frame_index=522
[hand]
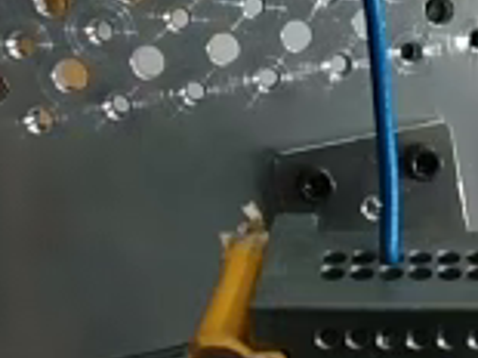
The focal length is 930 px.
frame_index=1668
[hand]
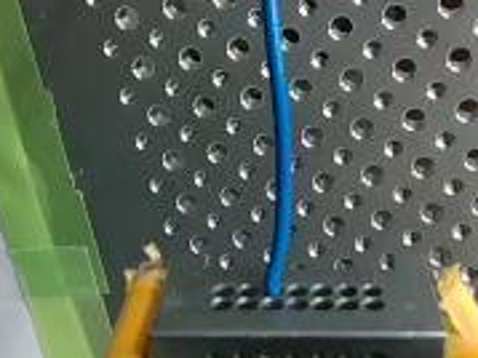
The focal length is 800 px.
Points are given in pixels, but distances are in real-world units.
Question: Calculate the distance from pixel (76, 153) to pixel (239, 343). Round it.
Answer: About 24 centimeters

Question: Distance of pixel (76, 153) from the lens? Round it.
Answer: About 34 centimeters

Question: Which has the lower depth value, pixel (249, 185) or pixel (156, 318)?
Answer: Pixel (156, 318)

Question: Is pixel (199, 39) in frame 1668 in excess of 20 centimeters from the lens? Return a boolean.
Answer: True

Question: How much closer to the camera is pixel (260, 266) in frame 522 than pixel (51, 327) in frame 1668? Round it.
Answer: 27 centimeters

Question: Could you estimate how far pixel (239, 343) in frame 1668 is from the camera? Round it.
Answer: About 11 centimeters

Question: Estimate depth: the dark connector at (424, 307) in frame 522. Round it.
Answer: About 11 centimeters

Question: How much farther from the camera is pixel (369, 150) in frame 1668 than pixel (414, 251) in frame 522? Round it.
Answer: 19 centimeters

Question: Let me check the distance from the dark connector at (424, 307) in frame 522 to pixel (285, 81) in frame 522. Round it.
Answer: About 15 centimeters

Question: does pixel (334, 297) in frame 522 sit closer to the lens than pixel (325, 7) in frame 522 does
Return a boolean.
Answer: True

